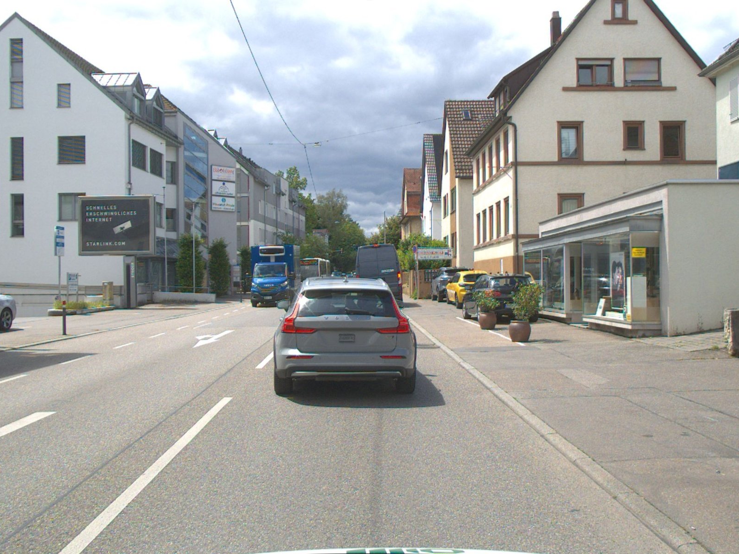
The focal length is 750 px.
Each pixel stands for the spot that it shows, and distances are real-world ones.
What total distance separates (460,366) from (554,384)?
8.77 feet

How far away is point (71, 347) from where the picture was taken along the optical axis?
17.4 m

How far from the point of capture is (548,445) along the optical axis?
6793mm

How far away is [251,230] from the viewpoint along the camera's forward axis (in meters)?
78.2

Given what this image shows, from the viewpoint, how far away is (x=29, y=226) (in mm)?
44224

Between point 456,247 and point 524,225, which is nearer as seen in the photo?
point 524,225

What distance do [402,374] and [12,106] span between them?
43027 mm

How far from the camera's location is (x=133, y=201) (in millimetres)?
37292

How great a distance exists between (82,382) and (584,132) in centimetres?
2508

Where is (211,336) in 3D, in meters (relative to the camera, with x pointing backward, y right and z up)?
(-19.02, -4.03, -1.45)

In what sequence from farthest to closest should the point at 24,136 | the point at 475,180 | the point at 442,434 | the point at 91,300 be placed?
the point at 24,136, the point at 475,180, the point at 91,300, the point at 442,434

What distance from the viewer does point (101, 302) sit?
36.6 metres

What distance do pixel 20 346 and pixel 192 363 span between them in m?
6.75

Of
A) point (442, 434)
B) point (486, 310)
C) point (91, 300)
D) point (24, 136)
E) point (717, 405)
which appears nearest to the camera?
point (442, 434)

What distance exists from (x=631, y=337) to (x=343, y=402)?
9.24 metres

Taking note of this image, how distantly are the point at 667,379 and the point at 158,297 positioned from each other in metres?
37.0

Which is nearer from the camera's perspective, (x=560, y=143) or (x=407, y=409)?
(x=407, y=409)

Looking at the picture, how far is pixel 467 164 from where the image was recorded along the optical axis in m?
47.3

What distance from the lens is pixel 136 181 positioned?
45389mm

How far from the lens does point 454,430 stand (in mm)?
7576

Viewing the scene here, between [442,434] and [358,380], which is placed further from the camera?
[358,380]

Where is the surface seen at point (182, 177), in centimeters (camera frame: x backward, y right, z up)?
(-5346, -1343, 684)

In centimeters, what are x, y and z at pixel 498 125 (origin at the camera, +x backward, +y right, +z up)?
(-3266, 566, 631)
